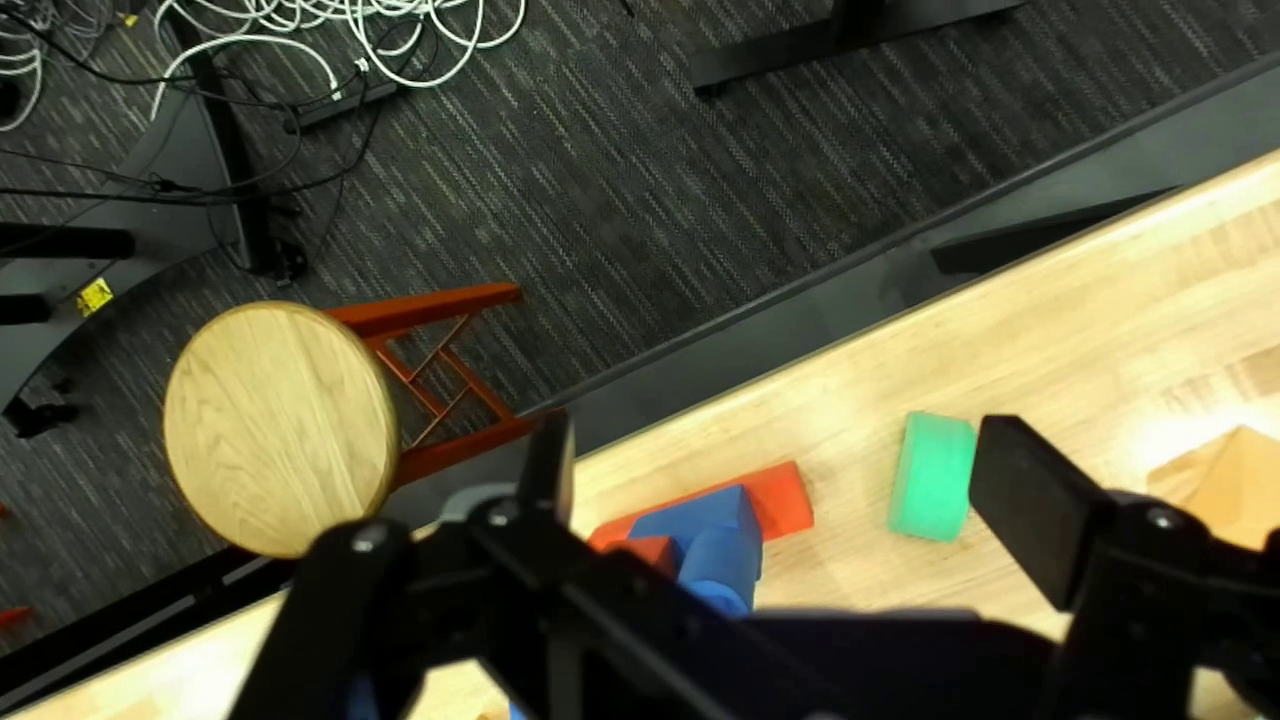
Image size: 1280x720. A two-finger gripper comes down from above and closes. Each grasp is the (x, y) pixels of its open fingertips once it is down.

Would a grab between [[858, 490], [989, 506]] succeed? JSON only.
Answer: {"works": true}

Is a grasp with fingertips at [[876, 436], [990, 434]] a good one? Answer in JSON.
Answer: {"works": true}

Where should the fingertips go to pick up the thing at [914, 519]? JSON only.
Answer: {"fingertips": [[879, 468], [967, 482]]}

